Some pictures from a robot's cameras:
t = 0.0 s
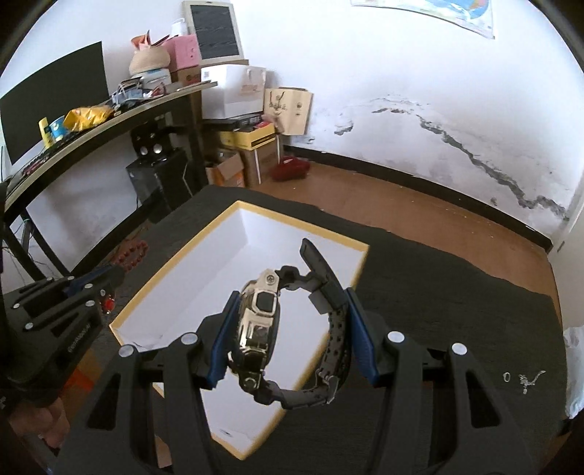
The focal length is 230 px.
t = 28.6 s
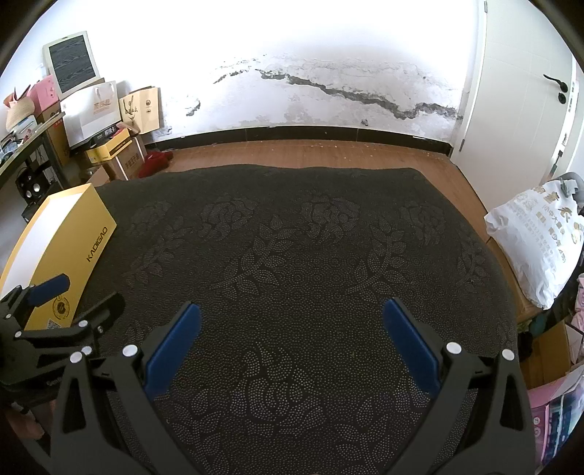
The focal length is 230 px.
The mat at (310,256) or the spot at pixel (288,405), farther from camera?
mat at (310,256)
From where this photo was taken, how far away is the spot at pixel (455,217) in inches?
13.3
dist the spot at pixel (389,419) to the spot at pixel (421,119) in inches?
69.7
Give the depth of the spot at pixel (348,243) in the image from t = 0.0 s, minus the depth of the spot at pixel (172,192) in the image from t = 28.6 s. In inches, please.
-3.1
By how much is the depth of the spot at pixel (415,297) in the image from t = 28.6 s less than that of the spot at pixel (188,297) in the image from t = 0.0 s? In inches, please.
4.3
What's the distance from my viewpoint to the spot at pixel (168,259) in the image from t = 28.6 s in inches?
11.5
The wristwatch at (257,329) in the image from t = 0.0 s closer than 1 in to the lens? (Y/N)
N
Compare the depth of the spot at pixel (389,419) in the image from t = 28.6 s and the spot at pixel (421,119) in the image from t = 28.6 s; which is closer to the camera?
spot at pixel (389,419) in the image from t = 28.6 s
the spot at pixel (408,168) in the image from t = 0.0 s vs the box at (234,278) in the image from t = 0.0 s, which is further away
spot at pixel (408,168) in the image from t = 0.0 s
